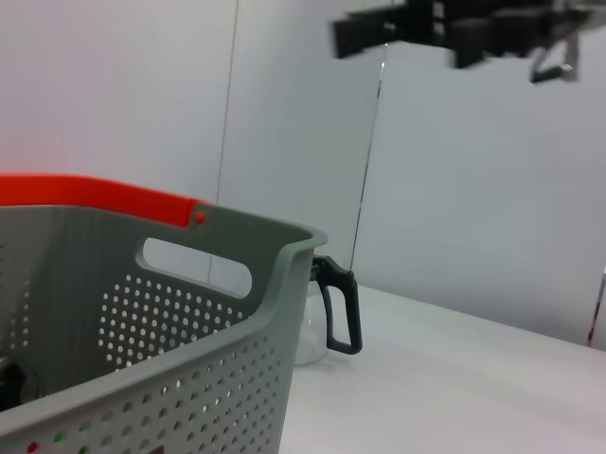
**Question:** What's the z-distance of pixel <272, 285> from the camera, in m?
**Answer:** Approximately 0.306 metres.

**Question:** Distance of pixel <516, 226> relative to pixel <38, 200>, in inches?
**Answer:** Approximately 27.8 inches.

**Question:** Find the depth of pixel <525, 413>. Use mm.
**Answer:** Approximately 594 millimetres.

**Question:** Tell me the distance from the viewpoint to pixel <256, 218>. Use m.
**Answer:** Approximately 0.406 metres.

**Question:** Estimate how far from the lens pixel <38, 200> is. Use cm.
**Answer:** Approximately 45.0 centimetres.

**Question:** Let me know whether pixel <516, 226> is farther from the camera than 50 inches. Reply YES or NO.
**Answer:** NO.

